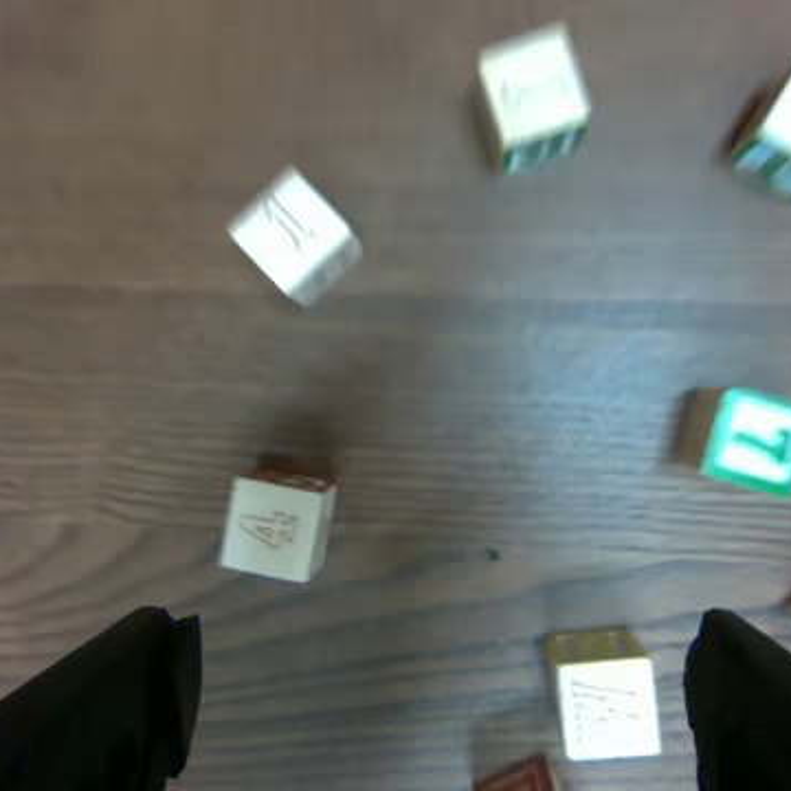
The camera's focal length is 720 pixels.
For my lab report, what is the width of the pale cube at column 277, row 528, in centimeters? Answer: roughly 3.3 cm
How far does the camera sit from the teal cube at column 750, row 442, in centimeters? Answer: 22.3 cm or so.
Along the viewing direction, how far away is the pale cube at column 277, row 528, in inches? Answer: It's 9.2 in away.
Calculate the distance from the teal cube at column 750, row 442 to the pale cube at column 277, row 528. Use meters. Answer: ~0.153 m
